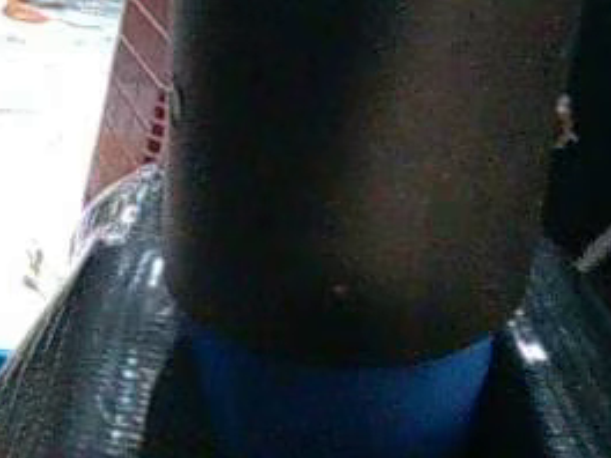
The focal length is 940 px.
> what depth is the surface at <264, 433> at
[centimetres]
About 6.2 cm.
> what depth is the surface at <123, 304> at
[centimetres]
About 6.5 cm.
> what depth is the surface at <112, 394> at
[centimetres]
About 6.0 cm.
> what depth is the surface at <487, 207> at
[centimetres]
About 5.8 cm.
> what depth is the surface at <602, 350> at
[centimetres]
About 6.6 cm.
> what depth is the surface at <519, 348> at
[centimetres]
About 6.5 cm.
